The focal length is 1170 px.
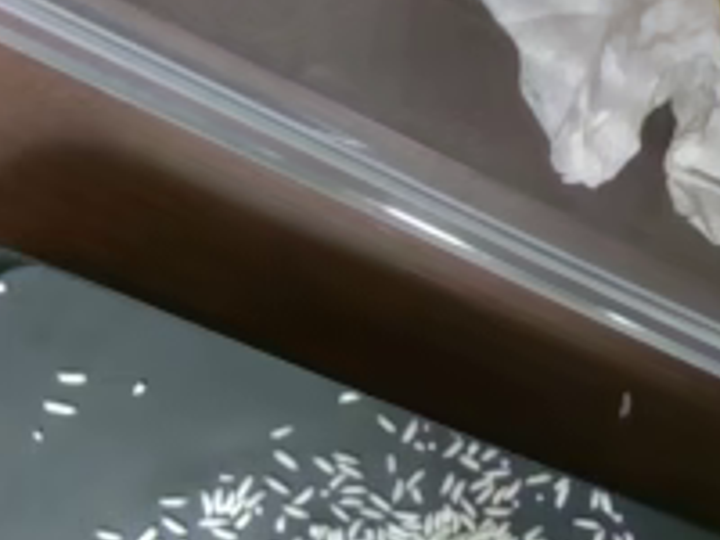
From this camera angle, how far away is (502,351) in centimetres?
29.0

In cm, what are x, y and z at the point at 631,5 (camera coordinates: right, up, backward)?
(5.7, 5.5, -24.6)

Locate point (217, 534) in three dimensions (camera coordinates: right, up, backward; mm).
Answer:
(-34, -65, -295)

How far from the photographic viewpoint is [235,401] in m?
0.291

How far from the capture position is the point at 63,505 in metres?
0.296

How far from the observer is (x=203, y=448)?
292mm

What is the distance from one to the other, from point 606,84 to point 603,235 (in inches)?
1.70

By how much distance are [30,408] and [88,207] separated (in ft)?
0.161

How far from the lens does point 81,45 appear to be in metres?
0.191

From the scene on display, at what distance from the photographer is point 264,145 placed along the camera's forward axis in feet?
0.639

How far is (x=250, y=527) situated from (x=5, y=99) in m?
0.112

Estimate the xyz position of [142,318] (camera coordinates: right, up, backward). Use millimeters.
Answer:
(-49, -12, -289)

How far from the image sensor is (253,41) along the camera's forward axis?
282mm

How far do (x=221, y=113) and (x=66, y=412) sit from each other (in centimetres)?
12.5

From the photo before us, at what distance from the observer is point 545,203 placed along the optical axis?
283mm

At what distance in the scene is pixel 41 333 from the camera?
29.0cm

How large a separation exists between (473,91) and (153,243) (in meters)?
0.082

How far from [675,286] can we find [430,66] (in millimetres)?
79
